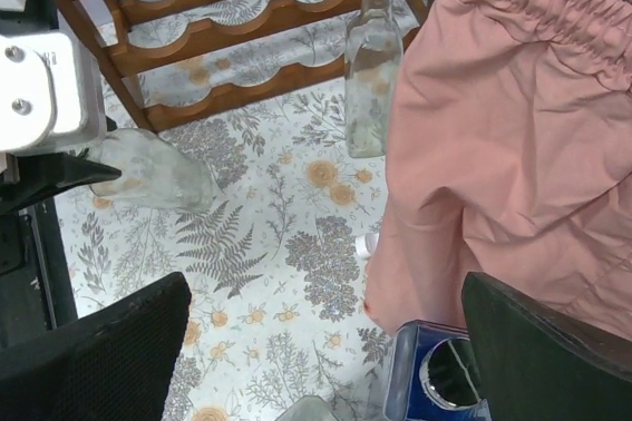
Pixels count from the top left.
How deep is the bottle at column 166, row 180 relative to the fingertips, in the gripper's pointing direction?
Roughly 20.4 cm.

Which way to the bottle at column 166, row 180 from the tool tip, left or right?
Left, no doubt.

